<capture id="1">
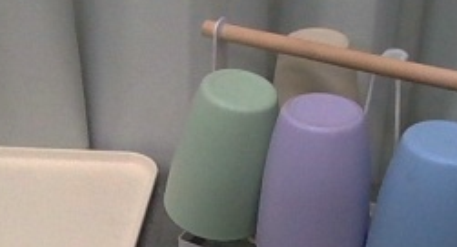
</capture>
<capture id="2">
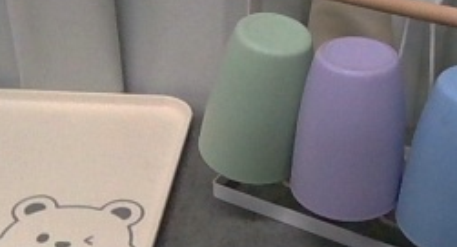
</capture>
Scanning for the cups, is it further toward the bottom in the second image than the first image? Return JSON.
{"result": "no"}
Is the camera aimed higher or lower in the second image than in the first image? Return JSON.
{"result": "lower"}
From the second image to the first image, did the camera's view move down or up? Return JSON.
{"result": "up"}
